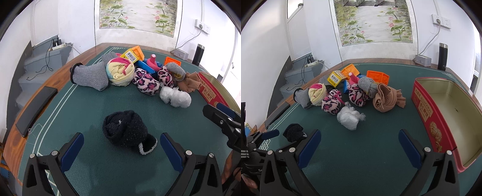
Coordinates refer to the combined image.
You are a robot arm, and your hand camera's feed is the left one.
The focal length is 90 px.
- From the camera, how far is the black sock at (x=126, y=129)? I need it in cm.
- Approx. 10.9 centimeters.
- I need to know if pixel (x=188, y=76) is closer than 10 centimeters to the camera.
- No.
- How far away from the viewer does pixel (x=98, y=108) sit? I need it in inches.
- Approx. 7.2 inches.
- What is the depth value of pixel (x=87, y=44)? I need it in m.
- Approx. 0.716 meters.
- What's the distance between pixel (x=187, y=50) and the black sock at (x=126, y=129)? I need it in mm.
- Approx. 935 millimeters.
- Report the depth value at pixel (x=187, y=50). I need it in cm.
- Approx. 57.4 centimeters.
